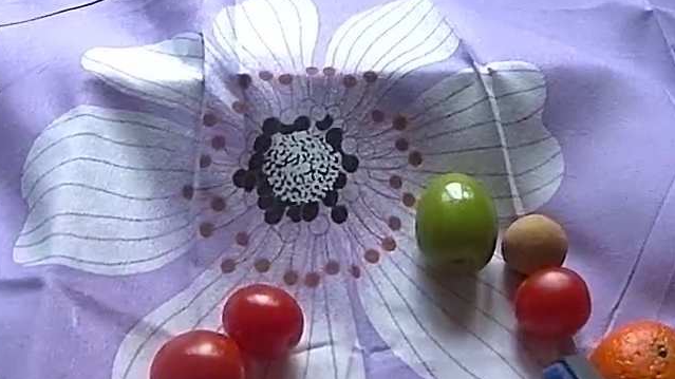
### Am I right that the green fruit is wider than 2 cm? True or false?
True

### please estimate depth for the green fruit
23.2 cm

